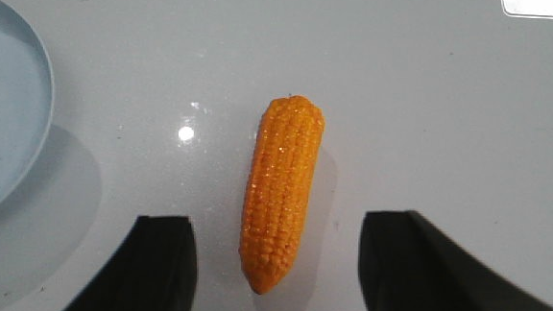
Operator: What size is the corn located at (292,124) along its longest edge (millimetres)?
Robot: ~135 mm
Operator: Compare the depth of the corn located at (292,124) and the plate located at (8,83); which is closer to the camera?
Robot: the corn
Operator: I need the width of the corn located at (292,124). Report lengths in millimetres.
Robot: ~41 mm
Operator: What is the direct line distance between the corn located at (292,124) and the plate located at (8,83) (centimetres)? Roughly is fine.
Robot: ~25 cm
